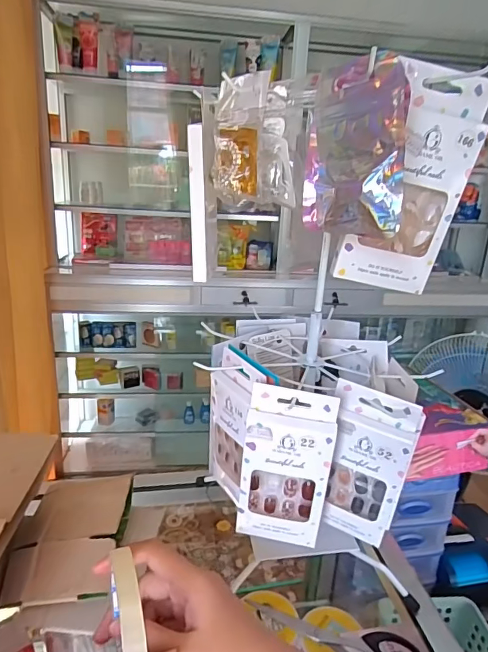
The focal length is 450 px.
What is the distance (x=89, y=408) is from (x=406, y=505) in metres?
1.940

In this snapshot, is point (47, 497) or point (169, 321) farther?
point (169, 321)

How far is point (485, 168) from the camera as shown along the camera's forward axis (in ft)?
6.672

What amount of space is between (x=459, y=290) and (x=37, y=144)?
1827mm

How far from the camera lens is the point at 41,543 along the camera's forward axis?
43.3 centimetres

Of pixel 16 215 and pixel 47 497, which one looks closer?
pixel 47 497

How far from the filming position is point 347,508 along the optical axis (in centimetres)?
39.6

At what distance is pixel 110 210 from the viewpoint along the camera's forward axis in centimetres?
195.9

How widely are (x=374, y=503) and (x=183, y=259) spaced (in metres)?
1.659

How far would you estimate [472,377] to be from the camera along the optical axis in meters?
1.288

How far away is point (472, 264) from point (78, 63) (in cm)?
190.9

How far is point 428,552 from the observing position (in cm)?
66.1

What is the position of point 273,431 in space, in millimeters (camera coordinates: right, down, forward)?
(23, 81, 348)

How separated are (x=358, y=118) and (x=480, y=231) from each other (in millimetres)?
2143

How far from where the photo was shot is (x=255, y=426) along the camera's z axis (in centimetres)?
34.9

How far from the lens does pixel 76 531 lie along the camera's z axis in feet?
1.443

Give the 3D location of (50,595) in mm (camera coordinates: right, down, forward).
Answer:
(-172, 239, 401)

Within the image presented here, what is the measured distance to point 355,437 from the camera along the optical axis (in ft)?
1.197

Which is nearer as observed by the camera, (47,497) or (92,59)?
(47,497)

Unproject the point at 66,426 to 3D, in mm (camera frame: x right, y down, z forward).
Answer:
(-812, 460, 2062)

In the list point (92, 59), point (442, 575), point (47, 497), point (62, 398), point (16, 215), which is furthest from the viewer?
point (62, 398)

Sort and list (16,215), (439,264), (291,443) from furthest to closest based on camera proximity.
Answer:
(439,264)
(16,215)
(291,443)

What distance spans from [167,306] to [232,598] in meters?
1.577
